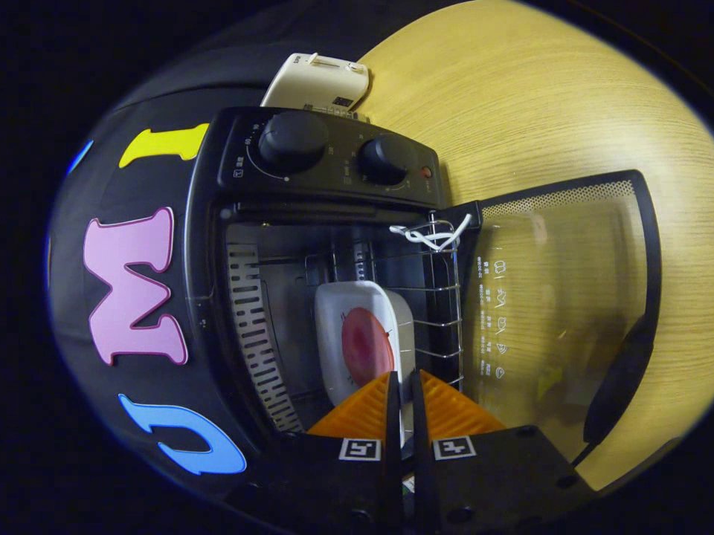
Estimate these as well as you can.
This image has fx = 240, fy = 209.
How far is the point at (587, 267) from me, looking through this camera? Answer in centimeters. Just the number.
10.5

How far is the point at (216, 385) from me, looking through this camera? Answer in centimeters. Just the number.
9.3

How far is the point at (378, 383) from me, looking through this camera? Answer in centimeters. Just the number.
12.7

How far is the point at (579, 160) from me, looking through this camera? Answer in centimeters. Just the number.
9.7

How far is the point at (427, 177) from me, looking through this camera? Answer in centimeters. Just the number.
15.9

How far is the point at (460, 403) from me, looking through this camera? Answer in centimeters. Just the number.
9.1

